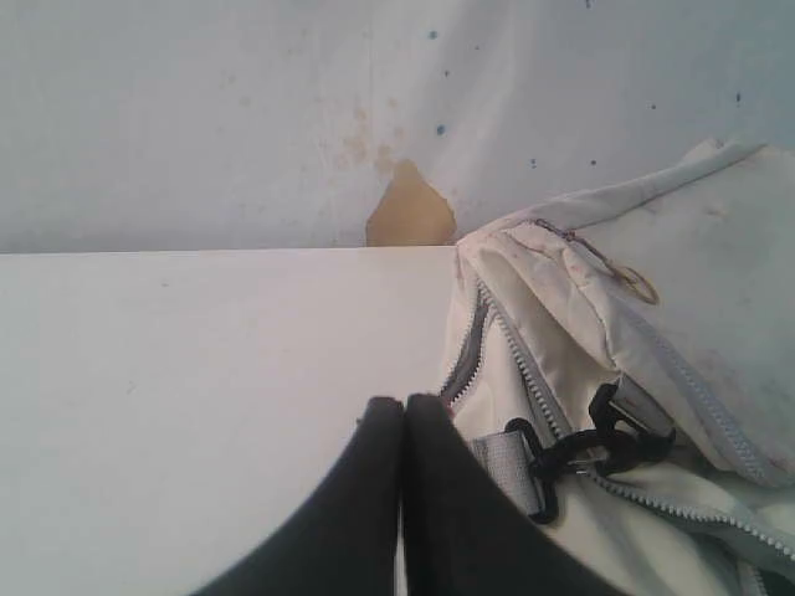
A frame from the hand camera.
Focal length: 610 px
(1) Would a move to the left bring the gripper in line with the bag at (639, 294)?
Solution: No.
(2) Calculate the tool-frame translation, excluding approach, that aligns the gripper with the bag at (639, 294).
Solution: Go 13.4 cm to the right and 6.1 cm down.
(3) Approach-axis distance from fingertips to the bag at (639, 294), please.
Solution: Close to 21.5 cm.
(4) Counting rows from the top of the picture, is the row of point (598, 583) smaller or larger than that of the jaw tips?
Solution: The row number is larger for point (598, 583).
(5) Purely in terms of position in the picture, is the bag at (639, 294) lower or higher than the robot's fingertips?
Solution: The bag at (639, 294) is higher in the picture.
